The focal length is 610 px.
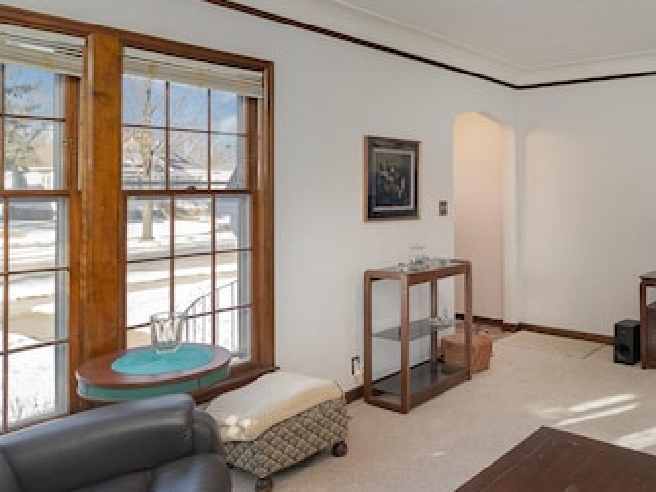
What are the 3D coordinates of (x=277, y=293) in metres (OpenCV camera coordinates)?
(-0.27, 0.26, 3.73)

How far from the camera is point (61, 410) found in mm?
3074

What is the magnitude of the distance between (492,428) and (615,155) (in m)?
2.84

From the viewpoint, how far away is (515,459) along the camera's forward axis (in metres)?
2.17

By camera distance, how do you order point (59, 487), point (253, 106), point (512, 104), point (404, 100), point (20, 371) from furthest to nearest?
point (512, 104) → point (404, 100) → point (253, 106) → point (20, 371) → point (59, 487)

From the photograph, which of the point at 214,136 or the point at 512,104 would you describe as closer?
the point at 214,136

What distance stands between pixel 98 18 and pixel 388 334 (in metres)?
2.66

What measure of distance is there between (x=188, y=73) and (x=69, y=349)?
4.64ft

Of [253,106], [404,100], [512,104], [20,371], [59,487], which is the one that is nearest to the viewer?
[59,487]

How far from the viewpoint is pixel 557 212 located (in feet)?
18.0

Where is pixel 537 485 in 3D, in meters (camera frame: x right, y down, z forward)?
(0.69, 0.78, 1.97)

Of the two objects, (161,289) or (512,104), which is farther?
(512,104)

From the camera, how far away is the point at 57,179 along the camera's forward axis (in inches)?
117

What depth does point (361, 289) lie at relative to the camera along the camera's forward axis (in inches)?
167

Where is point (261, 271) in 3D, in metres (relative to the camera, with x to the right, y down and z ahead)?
(-0.35, 0.13, 3.62)

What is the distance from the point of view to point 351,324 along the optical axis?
4.20 metres

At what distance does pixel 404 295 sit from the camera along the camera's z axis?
3.97m

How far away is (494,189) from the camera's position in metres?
6.16

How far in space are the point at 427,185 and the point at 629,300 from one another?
2.12 meters

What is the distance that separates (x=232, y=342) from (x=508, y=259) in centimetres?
323

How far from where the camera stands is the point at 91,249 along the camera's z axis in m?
2.99

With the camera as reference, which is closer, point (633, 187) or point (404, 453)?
point (404, 453)

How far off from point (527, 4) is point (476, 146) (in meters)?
2.83
